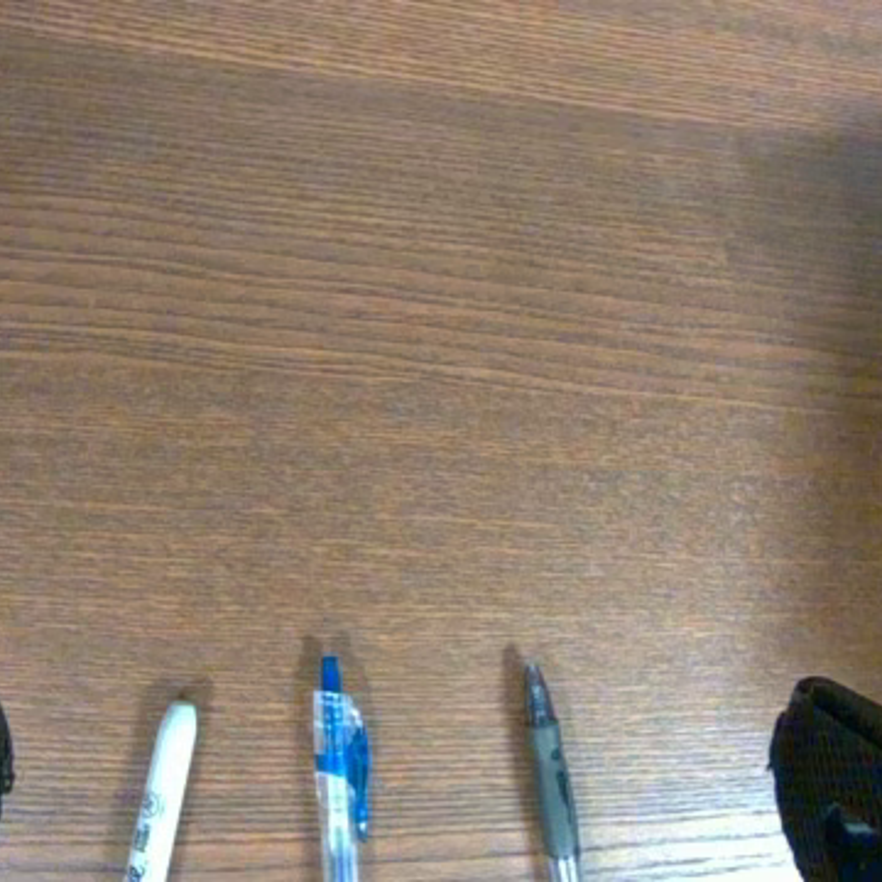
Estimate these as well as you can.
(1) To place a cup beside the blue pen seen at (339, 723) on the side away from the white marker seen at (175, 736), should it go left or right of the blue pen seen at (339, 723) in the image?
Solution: right
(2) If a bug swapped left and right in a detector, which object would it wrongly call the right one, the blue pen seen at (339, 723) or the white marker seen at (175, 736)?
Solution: the white marker
